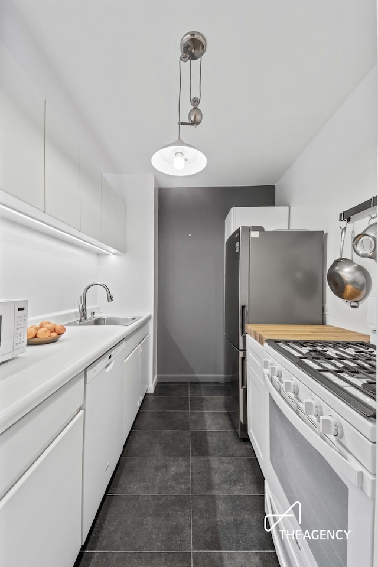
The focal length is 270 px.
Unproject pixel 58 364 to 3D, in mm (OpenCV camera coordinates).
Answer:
(-528, 329, 1074)

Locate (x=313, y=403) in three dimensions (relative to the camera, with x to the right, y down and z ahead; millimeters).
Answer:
(390, 373, 828)

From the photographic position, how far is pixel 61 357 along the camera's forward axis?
1.19m

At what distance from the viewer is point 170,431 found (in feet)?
7.41

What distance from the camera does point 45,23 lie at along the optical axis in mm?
1308

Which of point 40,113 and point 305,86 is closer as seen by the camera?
point 40,113

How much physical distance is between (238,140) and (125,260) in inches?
68.7

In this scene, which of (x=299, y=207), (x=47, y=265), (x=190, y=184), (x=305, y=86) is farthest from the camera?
(x=190, y=184)

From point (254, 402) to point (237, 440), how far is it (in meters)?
0.52

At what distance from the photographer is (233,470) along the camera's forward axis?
70.6 inches

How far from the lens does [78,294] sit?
2.66 meters

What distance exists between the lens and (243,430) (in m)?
2.11

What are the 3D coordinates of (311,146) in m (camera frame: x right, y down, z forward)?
(1.10, -1.22, 2.37)

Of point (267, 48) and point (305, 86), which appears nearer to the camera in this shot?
point (267, 48)

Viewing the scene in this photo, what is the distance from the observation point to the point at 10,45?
1445 millimetres

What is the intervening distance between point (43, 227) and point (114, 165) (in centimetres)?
142

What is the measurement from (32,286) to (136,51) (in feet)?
5.27

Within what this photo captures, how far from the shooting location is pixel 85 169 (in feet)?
6.54

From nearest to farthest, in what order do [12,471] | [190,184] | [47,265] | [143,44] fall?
1. [12,471]
2. [143,44]
3. [47,265]
4. [190,184]

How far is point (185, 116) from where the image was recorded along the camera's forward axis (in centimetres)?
205

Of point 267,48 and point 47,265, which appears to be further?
point 47,265

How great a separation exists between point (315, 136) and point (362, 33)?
95 cm

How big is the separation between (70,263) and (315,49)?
2.33m
